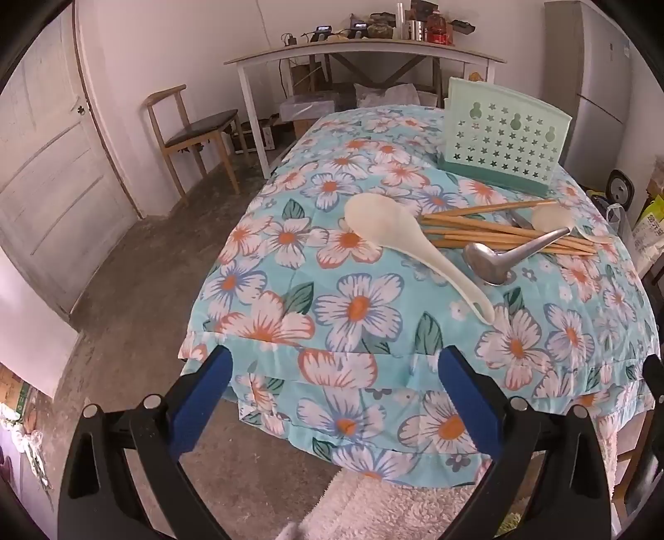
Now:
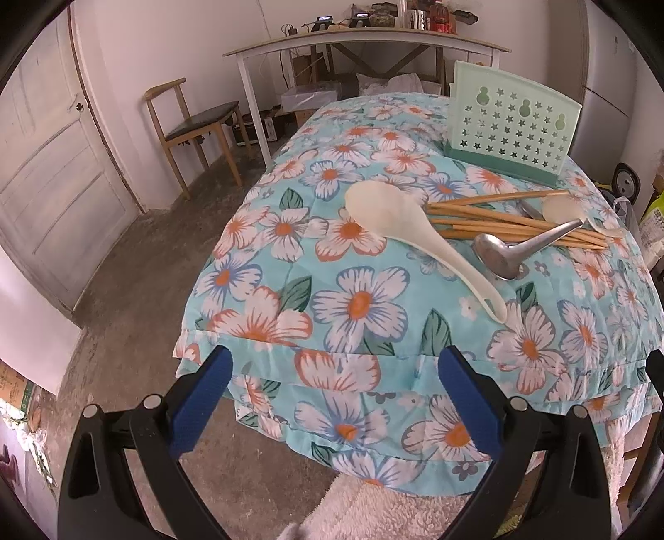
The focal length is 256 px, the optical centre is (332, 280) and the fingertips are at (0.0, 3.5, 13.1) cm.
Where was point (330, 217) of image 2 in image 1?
[331, 227]
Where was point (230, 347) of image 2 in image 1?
[232, 347]
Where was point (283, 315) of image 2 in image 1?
[287, 317]
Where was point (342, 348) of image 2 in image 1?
[342, 348]
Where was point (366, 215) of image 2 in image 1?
[364, 225]
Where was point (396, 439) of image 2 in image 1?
[393, 432]
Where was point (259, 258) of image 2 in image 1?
[263, 265]
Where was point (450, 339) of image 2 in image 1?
[441, 339]
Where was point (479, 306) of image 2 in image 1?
[468, 309]
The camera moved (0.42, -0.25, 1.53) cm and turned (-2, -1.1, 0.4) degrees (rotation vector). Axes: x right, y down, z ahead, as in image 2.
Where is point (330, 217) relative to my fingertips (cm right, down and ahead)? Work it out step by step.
Same point in image 1: (331, 227)
Lens distortion: small
Corrected for the turn = (331, 227) rotated by (2, 1.1, -0.4) degrees = (336, 218)
Disparity in x = 336 - 330 = 6 px, too small to triangulate
Estimated depth ~ 22.3 cm
Right of the camera = (x - centre x) * depth / focal length = (330 - 332) * 22.3 / 256 = -0.2 cm
Down from the camera = (y - centre y) * depth / focal length = (217 - 280) * 22.3 / 256 = -5.5 cm
Offset = (right, down, depth) - fingertips = (-0.2, -5.5, 22.3) - (0.0, 3.5, 13.1) = (-0.2, -9.0, 9.2) cm
Between the fingers? no
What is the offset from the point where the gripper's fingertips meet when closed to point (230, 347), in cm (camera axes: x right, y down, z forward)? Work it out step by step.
Same point in image 1: (232, 347)
Lens distortion: too large to triangulate
Estimated depth ~ 16.9 cm
Right of the camera ~ -7.4 cm
Down from the camera ~ 4.8 cm
Offset = (right, down, depth) - fingertips = (-7.4, 4.8, 16.9) - (0.0, 3.5, 13.1) = (-7.4, 1.3, 3.8) cm
Between the fingers? no
